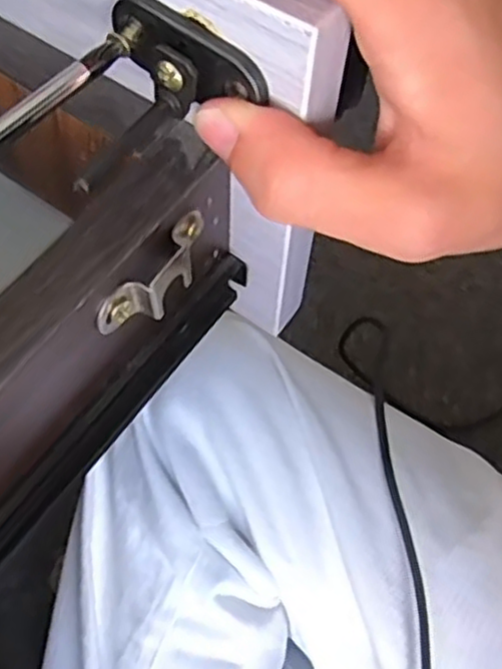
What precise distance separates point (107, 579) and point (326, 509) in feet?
0.456

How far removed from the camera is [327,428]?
40.1 centimetres

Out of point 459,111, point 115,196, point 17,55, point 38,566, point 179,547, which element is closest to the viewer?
point 459,111

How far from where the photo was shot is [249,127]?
0.153 meters

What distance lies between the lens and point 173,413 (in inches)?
15.34

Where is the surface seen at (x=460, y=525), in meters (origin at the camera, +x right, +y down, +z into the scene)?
(0.117, 0.107, 0.408)

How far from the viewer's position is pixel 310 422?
39.9cm

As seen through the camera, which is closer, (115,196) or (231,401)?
(115,196)

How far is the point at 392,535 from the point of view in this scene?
39.7cm

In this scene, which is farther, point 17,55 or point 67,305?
point 17,55

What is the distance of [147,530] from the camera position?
40.2cm

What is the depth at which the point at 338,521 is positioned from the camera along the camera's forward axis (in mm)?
394

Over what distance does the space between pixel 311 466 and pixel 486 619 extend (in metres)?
0.128

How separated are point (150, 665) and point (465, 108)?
366mm

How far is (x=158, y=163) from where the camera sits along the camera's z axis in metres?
0.175

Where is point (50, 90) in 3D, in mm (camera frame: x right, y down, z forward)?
(-44, -53, 149)

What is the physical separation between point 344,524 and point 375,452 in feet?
0.145

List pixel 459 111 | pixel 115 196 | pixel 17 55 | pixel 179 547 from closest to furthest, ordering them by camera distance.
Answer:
pixel 459 111 → pixel 115 196 → pixel 17 55 → pixel 179 547

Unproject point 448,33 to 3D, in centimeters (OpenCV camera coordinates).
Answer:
(3.8, -5.8, 13.5)

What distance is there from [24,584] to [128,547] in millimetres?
208

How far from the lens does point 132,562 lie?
1.357ft

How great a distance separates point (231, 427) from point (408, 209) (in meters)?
0.248

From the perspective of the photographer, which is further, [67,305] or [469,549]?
[469,549]
